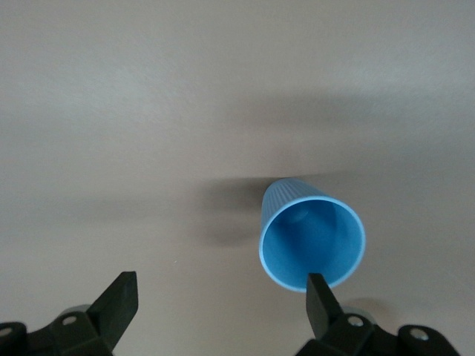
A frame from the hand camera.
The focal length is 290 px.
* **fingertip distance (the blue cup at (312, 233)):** 16.1 centimeters
